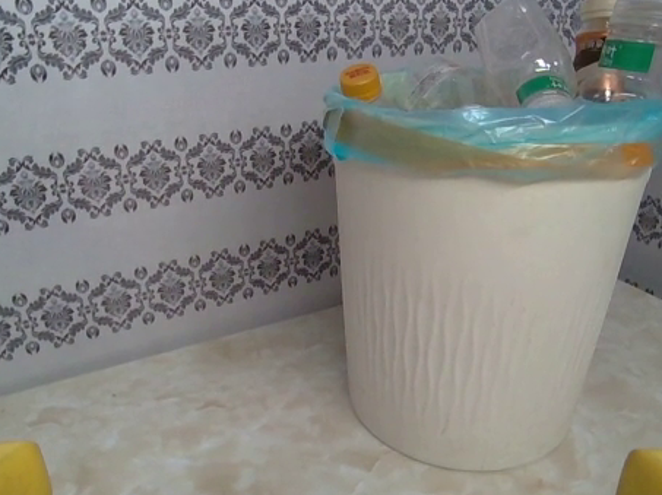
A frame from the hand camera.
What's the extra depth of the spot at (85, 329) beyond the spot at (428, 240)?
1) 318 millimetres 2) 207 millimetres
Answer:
2
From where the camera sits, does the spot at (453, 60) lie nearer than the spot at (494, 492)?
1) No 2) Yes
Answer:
1
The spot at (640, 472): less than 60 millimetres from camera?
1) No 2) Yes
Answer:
1
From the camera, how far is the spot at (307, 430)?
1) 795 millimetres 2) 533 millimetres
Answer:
2
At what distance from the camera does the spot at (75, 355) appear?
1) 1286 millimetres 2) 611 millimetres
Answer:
2
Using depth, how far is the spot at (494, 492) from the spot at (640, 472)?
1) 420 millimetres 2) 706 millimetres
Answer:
1
